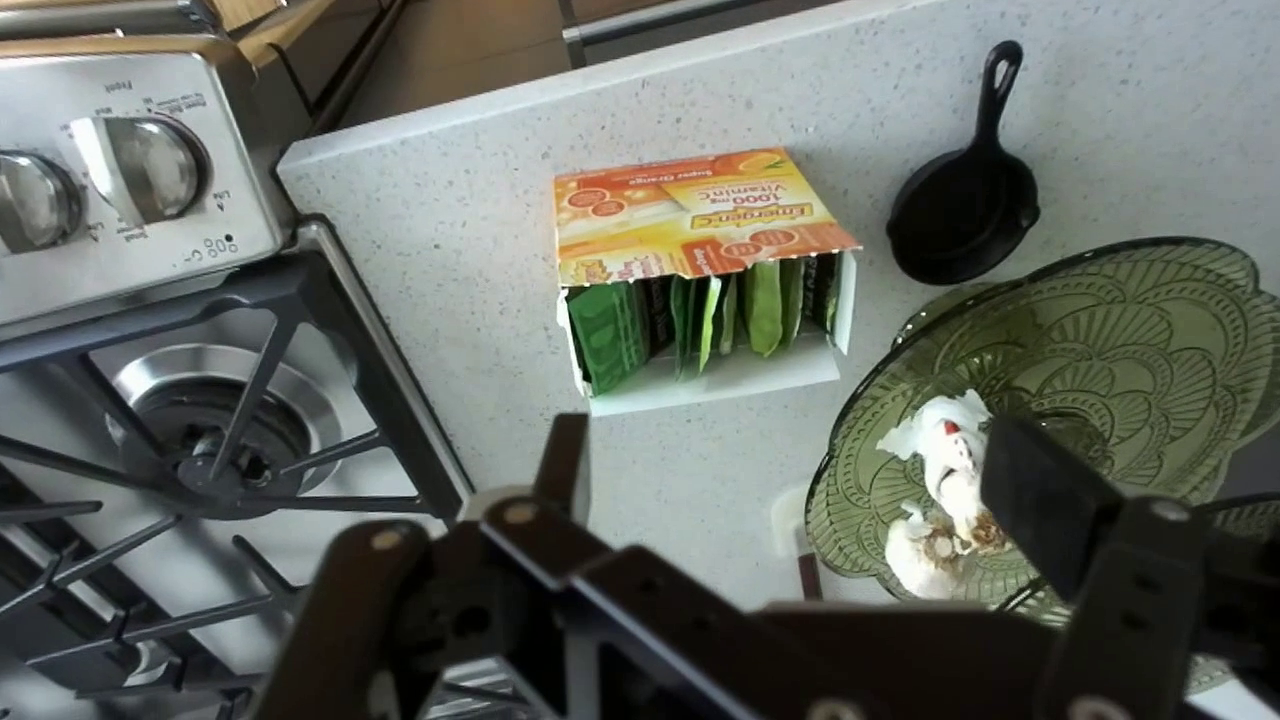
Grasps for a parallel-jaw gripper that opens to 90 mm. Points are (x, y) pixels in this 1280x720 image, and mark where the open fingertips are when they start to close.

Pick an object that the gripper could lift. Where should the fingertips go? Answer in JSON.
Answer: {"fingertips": [[548, 209], [666, 288]]}

